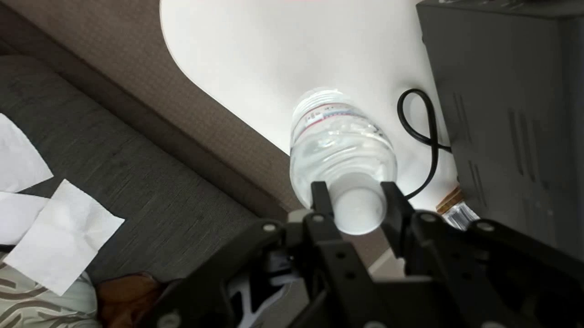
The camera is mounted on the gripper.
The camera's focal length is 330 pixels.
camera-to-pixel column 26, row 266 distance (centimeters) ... 82.4
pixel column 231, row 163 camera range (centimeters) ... 120.3
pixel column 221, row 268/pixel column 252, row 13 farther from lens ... pixel column 252, row 13
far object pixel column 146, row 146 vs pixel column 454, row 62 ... pixel column 146, row 146
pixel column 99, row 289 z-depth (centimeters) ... 89.3
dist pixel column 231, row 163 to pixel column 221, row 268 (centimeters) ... 112.5
